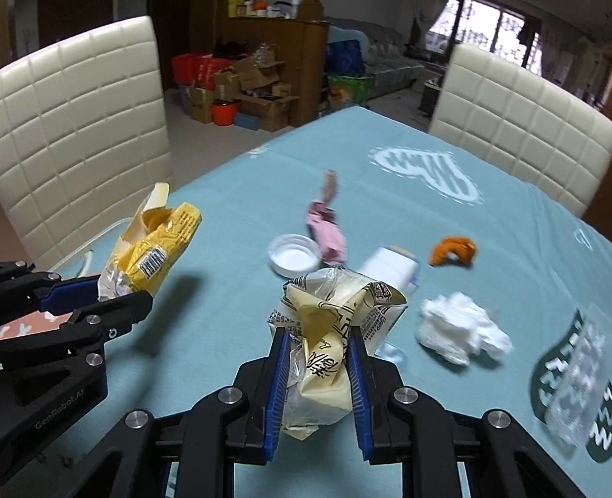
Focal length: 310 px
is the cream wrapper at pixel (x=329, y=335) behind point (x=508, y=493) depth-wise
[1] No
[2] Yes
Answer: 2
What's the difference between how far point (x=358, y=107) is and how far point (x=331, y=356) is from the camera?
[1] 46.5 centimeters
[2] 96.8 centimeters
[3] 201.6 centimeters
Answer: 1
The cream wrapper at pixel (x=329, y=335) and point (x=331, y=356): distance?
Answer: 0.8 centimeters.
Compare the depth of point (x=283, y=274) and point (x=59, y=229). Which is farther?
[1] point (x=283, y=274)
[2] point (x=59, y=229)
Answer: 2
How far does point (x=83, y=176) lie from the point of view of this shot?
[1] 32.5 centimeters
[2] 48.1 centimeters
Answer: 2
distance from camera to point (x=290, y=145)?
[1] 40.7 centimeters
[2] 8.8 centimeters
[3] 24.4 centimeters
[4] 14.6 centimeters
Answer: 1
